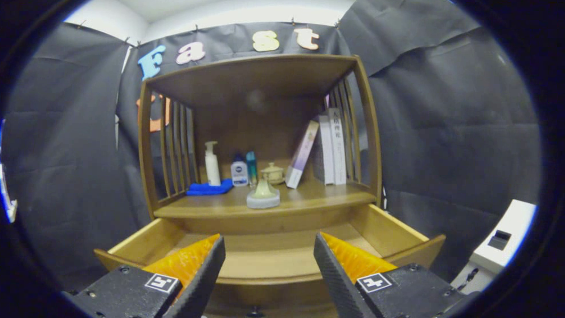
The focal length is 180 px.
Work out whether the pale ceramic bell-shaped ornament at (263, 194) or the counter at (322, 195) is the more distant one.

counter

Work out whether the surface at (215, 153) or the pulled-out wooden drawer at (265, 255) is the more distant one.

surface at (215, 153)

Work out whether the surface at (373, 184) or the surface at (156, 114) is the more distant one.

surface at (156, 114)

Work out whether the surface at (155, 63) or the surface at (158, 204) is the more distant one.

surface at (155, 63)

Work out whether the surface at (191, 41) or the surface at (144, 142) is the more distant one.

surface at (191, 41)

